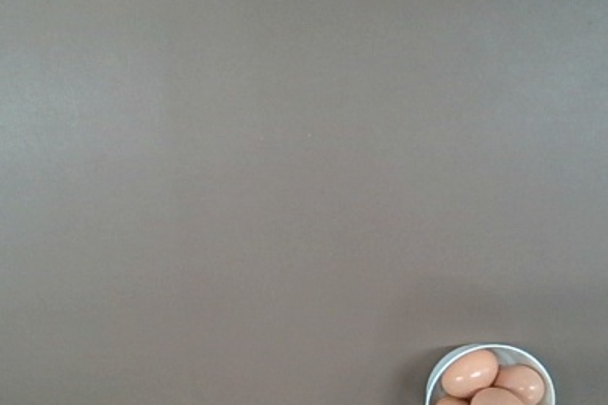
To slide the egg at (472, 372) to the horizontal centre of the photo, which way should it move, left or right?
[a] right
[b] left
b
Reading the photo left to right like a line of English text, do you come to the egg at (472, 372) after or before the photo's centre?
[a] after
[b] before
a
